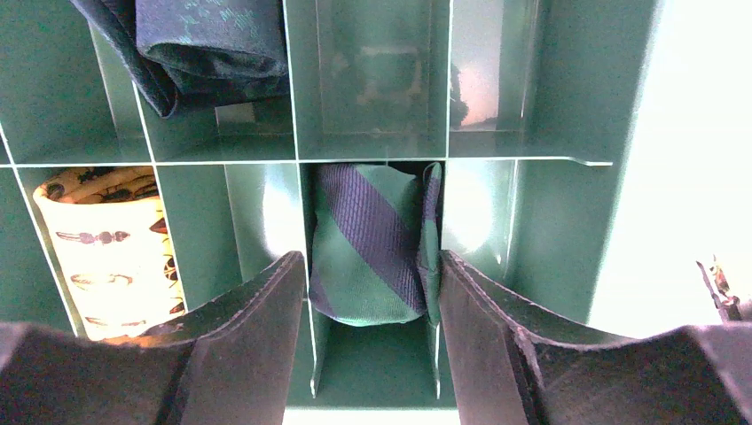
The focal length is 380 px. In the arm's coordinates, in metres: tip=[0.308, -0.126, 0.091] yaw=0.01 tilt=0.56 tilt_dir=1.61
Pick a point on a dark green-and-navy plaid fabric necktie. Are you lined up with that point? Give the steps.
Dark green-and-navy plaid fabric necktie: at (374, 261)
Spot straight below the gripper: (369, 255)
Error right in the image: about 0.002 m
Error up in the image: about -0.002 m
Image right, in the arm's axes = (cos(yaw), sin(yaw)) = (cos(0.01), sin(0.01)) = (1.000, 0.010)
Image up, in the arm's axes = (-sin(yaw), cos(yaw)) = (-0.010, 1.000)
Move = error right * image right + error up * image up = 0.002 * (1.000, 0.010) + (-0.002) * (-0.010, 1.000) = (0.002, -0.002) m
New position = tip + move = (0.308, -0.126) + (0.002, -0.002) = (0.310, -0.128) m
Distance to move = sqrt(0.002^2 + (-0.002)^2) = 0.003 m
Lined up (within 0.02 m)? 0.003 < 0.02, so yes
